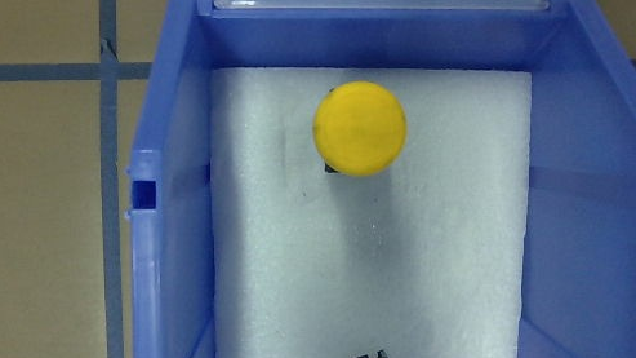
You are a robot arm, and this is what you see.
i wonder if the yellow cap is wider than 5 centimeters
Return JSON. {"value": false}
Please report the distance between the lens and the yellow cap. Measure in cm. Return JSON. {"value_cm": 24.0}
